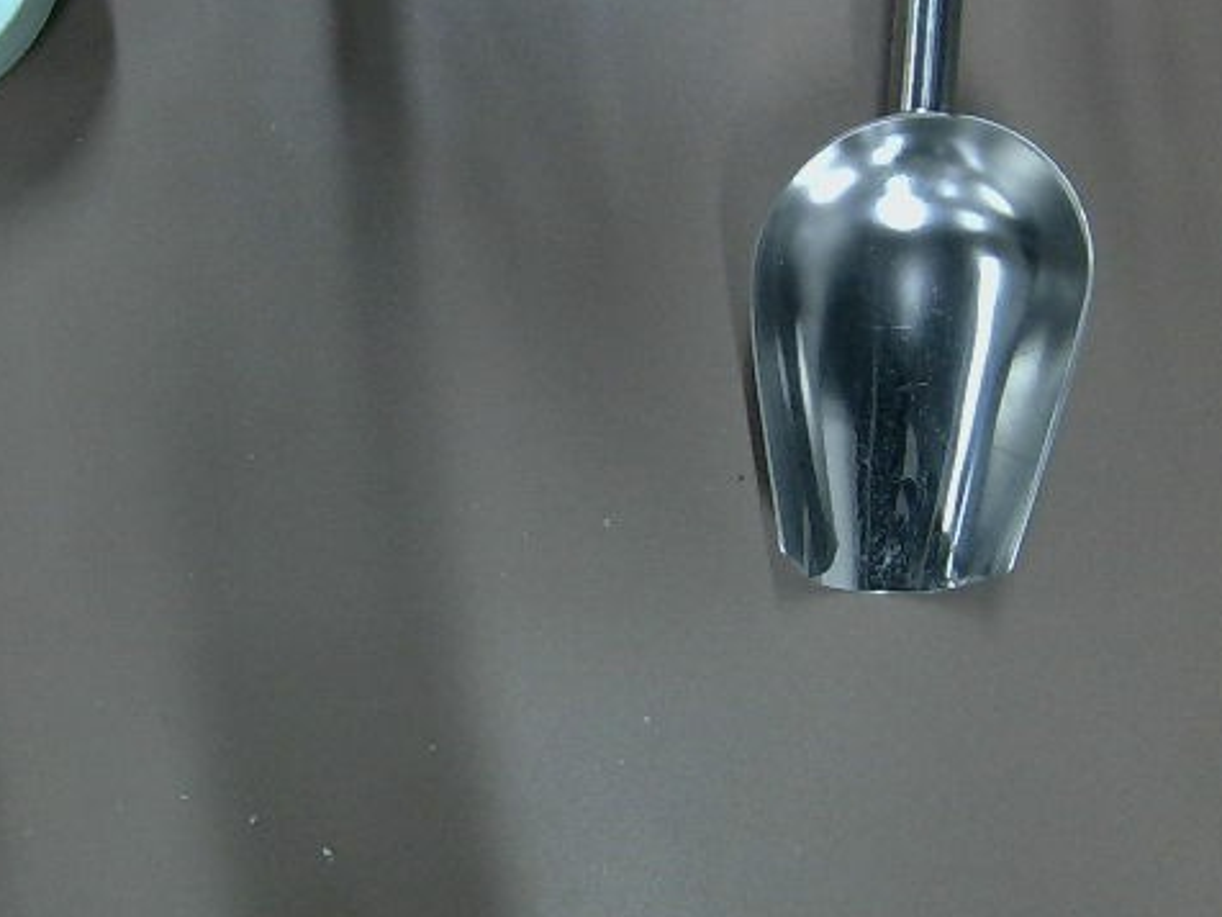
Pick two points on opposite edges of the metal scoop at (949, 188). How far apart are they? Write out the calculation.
Real size: about 7.9 cm
Opposite edges: (784, 188), (1074, 188)
Size in pixels = 1074 - 784 = 290 px
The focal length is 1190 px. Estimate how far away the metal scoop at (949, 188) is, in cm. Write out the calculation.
Distance from the camera = focal length * real size / size in pixels = 1190 * 7.9 / 290 = 32.4 cm
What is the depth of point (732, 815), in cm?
37.5
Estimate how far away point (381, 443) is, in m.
0.40
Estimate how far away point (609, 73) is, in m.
0.40
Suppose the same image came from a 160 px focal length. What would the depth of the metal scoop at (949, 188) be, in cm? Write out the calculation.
Distance from the camera = focal length * real size / size in pixels = 160 * 7.9 / 290 = 4.4 cm
